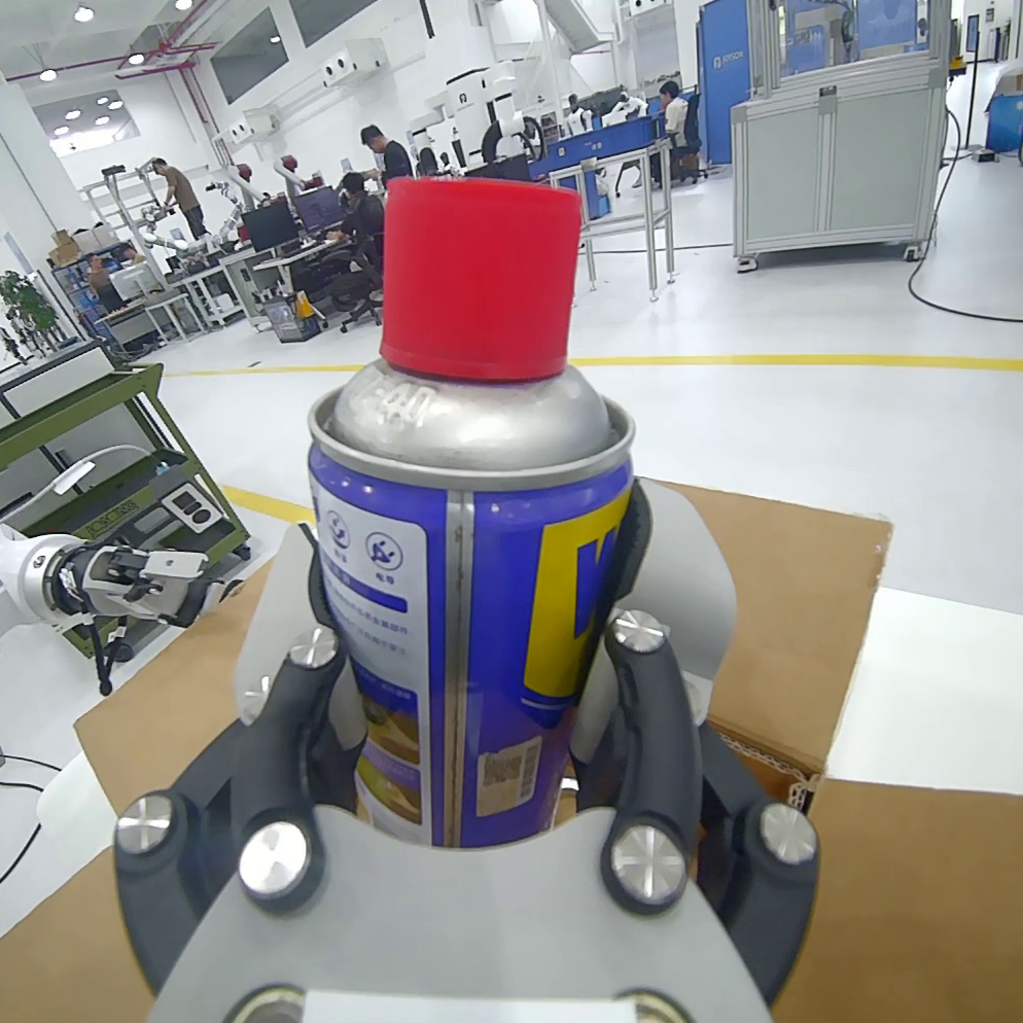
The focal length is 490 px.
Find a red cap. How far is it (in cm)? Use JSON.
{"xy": [479, 258], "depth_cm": 7.3}
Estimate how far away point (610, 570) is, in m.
0.096
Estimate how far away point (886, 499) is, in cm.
129.6
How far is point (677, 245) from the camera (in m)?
3.468
